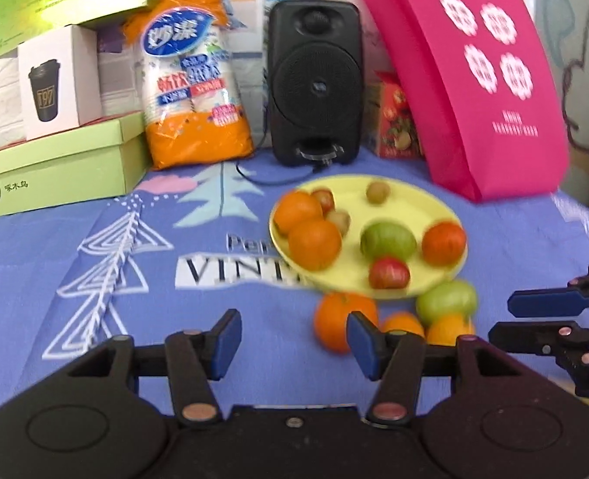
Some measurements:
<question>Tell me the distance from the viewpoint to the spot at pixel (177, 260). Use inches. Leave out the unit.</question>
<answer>10.3</answer>
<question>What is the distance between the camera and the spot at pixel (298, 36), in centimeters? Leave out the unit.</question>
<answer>34.7</answer>
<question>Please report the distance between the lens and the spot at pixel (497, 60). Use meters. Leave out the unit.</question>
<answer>0.370</answer>
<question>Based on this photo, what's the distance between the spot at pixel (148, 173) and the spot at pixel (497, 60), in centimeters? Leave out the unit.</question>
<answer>54.9</answer>
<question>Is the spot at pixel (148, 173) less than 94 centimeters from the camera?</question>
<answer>Yes.</answer>
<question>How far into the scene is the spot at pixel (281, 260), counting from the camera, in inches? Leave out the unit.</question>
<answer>10.6</answer>
